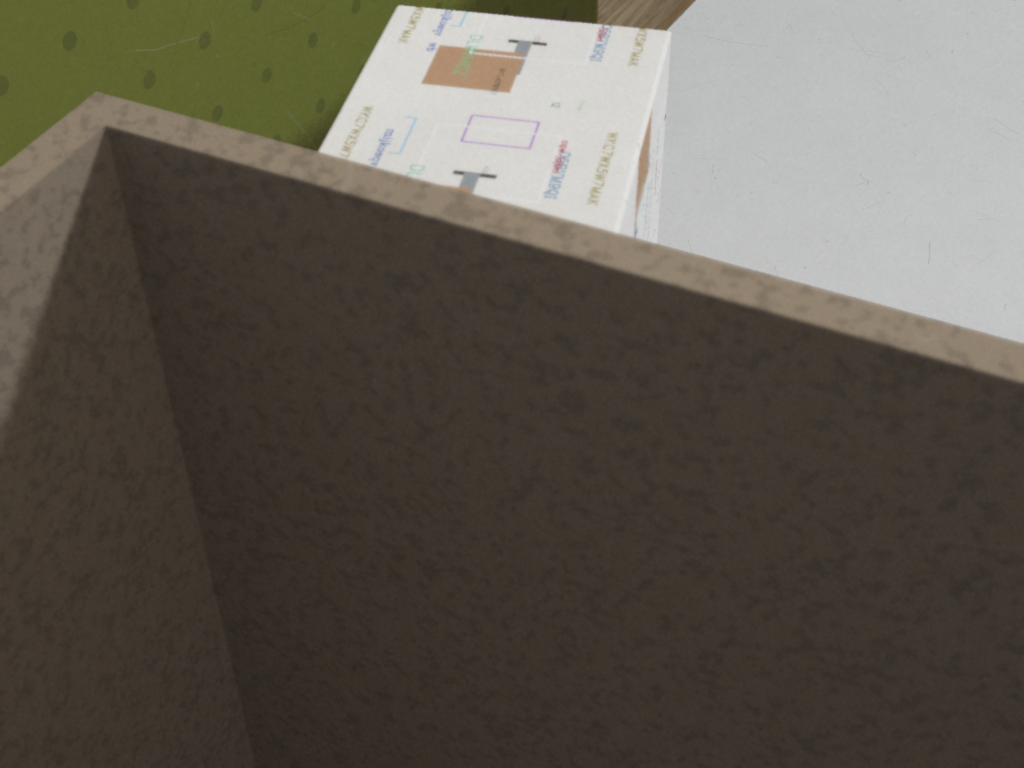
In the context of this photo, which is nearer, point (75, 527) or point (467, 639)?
point (75, 527)

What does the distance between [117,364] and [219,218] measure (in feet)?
0.13

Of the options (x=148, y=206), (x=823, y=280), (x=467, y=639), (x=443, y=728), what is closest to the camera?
(x=148, y=206)

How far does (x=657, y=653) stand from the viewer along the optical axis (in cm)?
27.0

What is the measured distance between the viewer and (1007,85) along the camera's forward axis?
0.66 metres

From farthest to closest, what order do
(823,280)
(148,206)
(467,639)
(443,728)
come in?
(823,280), (443,728), (467,639), (148,206)

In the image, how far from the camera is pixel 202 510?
12.14 inches

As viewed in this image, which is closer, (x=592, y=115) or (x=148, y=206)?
(x=148, y=206)

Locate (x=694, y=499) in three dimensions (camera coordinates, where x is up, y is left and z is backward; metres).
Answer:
(-0.019, -0.030, -0.240)

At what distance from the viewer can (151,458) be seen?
28.8cm

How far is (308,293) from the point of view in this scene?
249 mm

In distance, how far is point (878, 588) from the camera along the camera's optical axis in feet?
0.77

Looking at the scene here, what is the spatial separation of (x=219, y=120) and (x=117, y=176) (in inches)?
26.01

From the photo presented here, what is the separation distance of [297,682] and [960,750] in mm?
152

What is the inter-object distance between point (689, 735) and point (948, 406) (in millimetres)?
104

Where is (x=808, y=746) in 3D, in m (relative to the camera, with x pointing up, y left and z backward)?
(-0.066, -0.054, -0.268)

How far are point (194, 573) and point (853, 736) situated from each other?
14.2 cm

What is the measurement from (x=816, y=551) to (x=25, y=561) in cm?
13.6

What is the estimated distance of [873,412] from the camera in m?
0.21

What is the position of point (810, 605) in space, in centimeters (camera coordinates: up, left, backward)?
(-3.7, -4.9, -24.4)

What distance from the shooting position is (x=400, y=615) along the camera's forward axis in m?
0.30

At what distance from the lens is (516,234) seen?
0.22 meters
